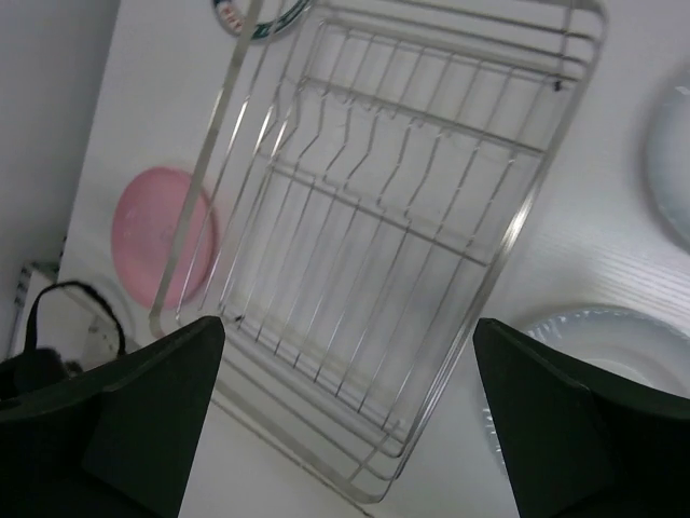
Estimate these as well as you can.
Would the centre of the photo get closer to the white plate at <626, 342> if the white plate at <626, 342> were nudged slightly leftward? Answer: Yes.
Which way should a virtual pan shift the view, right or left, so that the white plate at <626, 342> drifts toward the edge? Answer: Left.
